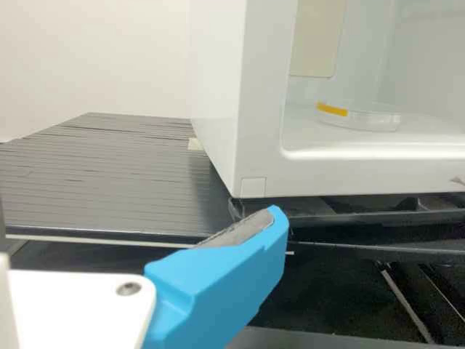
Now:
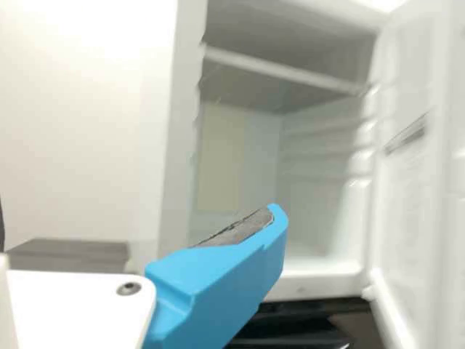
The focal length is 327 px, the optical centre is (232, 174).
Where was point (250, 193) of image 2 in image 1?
[351, 48]
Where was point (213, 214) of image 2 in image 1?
[297, 79]
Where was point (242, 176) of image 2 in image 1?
[342, 22]
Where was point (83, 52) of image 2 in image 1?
out of view
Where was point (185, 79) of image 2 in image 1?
out of view
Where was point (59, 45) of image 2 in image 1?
out of view
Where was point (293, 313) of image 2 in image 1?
[443, 213]
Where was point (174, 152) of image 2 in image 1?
out of view
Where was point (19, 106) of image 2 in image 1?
out of view
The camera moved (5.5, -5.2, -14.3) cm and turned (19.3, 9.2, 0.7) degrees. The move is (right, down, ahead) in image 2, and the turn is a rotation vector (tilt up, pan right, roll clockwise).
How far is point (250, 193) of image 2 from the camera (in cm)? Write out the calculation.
Same point in image 1: (351, 48)
Lens distortion: small
Without the rotation = (351, 48) rotated by (-19.3, -9.2, -0.7) degrees = (288, 166)
Parallax in x = 288 − 250 = 38 px
Pixels from centre = 288 − 232 = 56 px
Depth = (focal length × move right − pixels from centre × move ahead) / parallax = (327 × 5.5 − 56 × (-14.3)) / 38 = (1798.5 − (-800.8)) / 38 = 2599.3 / 38 = 68.4 cm
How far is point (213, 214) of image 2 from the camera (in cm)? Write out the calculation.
Same point in image 1: (297, 79)
Lens distortion: small
Without the rotation = (297, 79) rotated by (-19.3, -9.2, -0.7) degrees = (241, 192)
Parallax in x = 241 − 213 = 28 px
Pixels from centre = 241 − 232 = 9 px
Depth = (focal length × move right − pixels from centre × move ahead) / parallax = (327 × 5.5 − 9 × (-14.3)) / 28 = (1798.5 − (-128.7)) / 28 = 1927.2 / 28 = 68.8 cm
